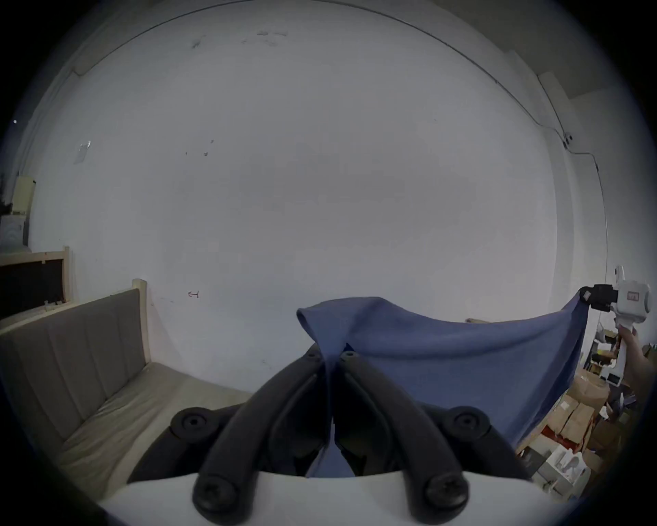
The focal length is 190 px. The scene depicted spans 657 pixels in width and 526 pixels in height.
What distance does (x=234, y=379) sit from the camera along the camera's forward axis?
66.2cm

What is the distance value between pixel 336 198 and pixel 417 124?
0.56 meters

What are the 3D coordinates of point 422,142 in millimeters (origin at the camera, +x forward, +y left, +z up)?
(696, -418, 544)

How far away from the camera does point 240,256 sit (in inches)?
25.08

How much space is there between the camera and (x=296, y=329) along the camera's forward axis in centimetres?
68.6

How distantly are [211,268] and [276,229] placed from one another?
27.8cm

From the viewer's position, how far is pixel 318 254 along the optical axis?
0.68 metres

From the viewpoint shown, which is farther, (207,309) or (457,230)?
(457,230)

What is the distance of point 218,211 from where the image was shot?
0.61 meters

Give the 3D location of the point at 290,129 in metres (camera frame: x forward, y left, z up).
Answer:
(0.620, 0.148, 0.514)

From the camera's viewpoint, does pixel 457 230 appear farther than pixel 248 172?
Yes

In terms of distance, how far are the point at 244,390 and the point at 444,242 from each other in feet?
3.52

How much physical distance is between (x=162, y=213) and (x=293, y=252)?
57.2 centimetres

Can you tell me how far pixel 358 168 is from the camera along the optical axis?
671 millimetres

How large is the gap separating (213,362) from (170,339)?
0.727 ft

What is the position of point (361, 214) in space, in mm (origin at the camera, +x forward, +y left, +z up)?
(687, -119, 178)

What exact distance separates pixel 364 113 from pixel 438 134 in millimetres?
380

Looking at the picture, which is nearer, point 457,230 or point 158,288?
point 158,288

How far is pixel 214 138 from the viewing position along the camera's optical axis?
22.71 inches

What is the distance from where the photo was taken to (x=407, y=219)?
2.340 ft

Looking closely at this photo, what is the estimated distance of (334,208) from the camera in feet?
2.20
